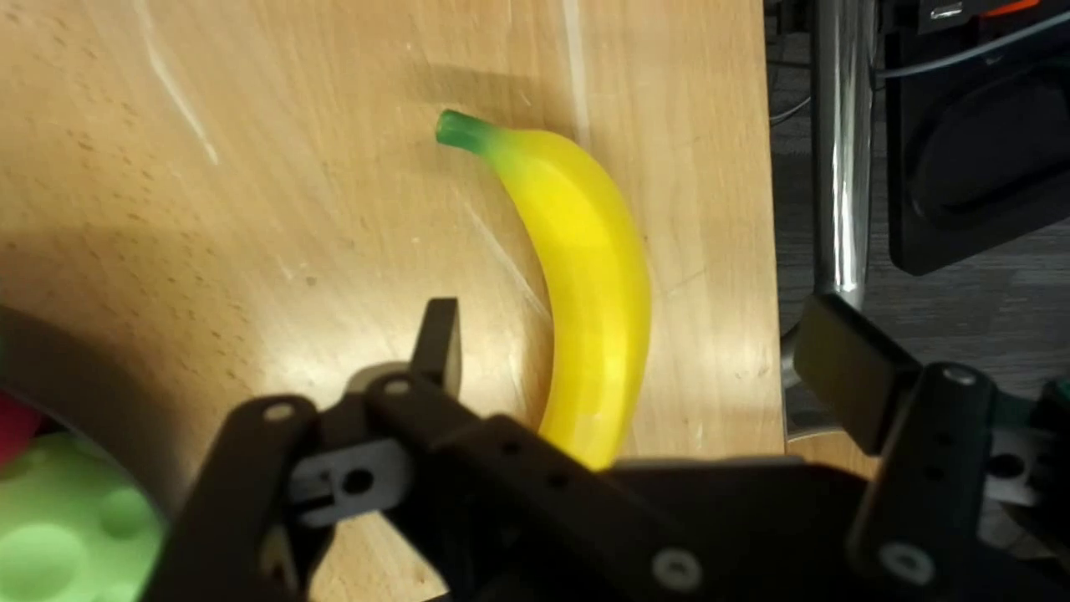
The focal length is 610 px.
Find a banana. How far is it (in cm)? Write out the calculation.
Position in the image: (594, 285)
Edge pixels: (518, 130), (625, 435)
Apparent size = sqrt((625 - 518)^2 + (435 - 130)^2) = 323 px
Real size ≈ 12.5 cm
Depth = focal length * real size / apparent size = 610 * 12.5 / 323 = 23.6 cm
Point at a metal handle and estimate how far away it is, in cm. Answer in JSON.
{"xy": [844, 150], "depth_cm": 28.8}
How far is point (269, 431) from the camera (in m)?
0.099
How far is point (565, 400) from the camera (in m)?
0.245
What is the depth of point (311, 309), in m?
0.222
